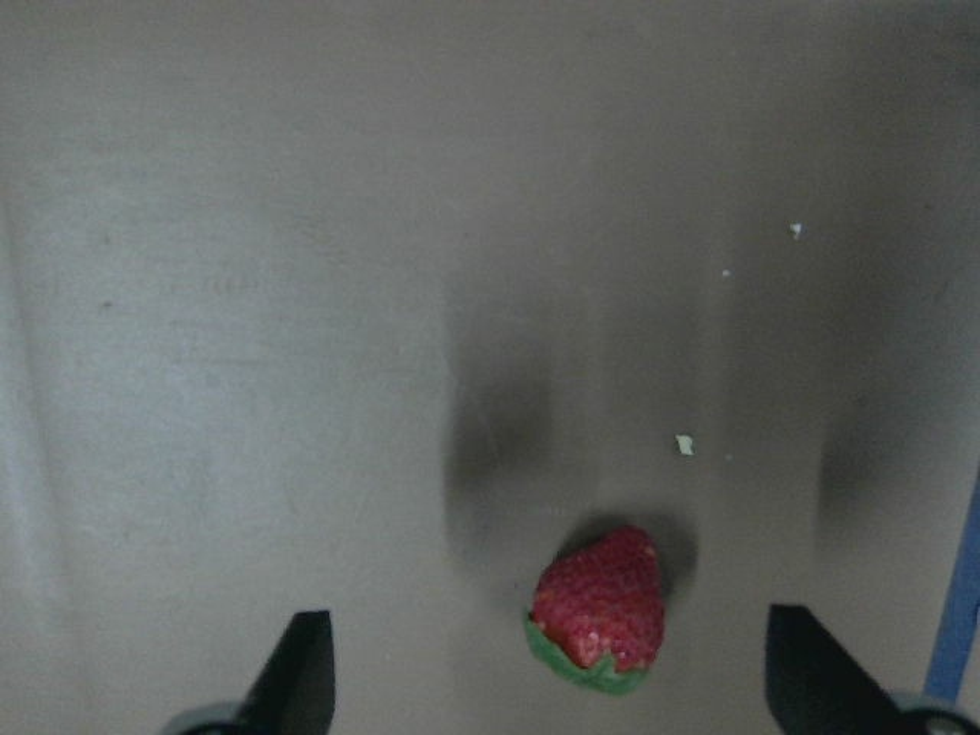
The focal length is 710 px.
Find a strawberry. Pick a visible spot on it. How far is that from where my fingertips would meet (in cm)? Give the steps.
Where the fingertips would meet: pixel (546, 625), depth ≈ 16.0 cm
Strawberry: pixel (593, 627), depth ≈ 15.6 cm
Ahead = object depth − fingertip depth = 15.6 − 16.0 = -0.4 cm
Right of the fingertips ≈ 1.0 cm
Down from the fingertips ≈ -0.1 cm
Total distance = √(ahead² + right² + down²) = √((-0.4)² + 1.0² + (-0.1)²) = 1.1 cm
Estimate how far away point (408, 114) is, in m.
0.150
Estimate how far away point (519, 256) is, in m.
0.158
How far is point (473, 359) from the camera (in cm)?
16.6
